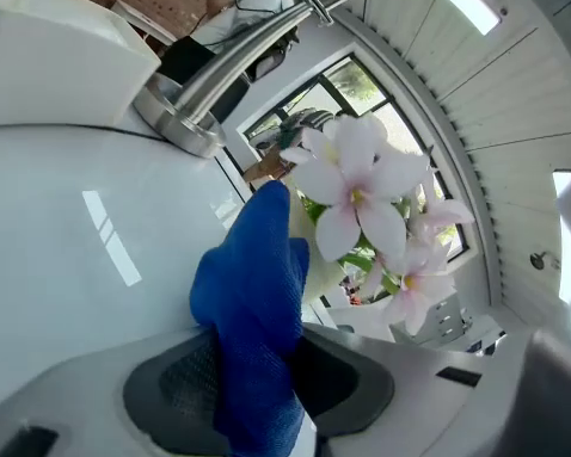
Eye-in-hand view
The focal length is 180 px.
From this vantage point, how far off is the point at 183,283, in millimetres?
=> About 110 millimetres
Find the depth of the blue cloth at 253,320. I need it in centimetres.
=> About 7.5 centimetres
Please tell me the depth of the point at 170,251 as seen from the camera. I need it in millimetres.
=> About 114 millimetres
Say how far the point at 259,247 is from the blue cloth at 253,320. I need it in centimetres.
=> About 3.4 centimetres
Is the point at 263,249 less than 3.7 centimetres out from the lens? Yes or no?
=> No
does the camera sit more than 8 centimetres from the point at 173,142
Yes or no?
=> Yes
